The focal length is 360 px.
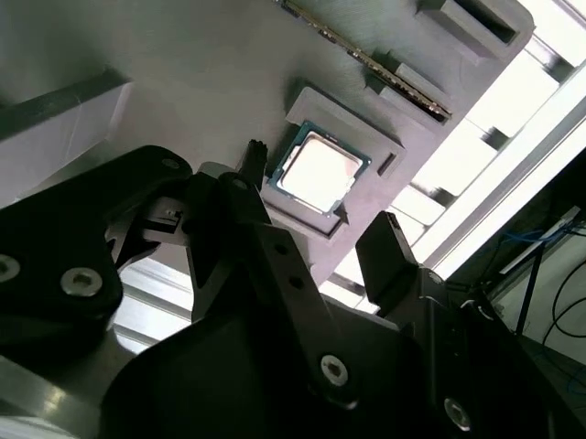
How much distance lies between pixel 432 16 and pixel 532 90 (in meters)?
0.069

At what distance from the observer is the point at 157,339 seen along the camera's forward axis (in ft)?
0.866

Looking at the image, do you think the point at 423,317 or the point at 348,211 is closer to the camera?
the point at 423,317

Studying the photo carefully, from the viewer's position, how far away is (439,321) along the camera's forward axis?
92 millimetres

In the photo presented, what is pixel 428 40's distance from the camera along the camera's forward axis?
0.509ft

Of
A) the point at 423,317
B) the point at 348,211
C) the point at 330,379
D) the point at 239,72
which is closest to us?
the point at 330,379

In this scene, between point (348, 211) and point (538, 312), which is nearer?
point (348, 211)

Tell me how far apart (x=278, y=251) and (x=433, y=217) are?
147 millimetres

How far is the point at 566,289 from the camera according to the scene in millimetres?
1171

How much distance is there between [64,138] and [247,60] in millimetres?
81

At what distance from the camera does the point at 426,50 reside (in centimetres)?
15.7

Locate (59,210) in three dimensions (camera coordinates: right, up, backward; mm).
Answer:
(-48, 1, -74)

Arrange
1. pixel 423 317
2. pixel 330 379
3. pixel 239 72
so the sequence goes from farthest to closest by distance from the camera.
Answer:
pixel 239 72, pixel 423 317, pixel 330 379

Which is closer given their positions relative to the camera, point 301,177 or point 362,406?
point 362,406

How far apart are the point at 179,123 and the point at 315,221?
0.276 feet

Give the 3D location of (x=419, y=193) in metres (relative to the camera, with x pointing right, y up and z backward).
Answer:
(0.071, 0.013, -0.201)

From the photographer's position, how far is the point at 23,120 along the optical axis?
0.351ft

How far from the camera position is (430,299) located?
0.100 meters

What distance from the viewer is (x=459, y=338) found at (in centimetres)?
9.0

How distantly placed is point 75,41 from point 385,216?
6.05 inches

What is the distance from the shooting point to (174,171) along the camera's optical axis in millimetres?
103

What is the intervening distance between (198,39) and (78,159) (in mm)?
89

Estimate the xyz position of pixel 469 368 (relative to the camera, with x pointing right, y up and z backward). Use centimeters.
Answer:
(4.0, -3.4, -8.1)
